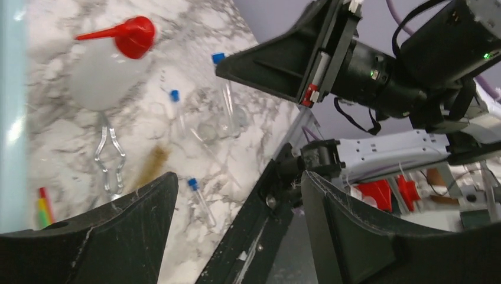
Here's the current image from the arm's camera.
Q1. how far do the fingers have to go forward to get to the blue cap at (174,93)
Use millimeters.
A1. Close to 262 millimeters.

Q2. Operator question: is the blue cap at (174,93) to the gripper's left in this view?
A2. Yes

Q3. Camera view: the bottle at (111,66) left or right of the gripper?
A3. For the bottle at (111,66), it's left.

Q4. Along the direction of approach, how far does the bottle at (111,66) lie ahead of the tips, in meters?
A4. I'd say 0.151 meters.

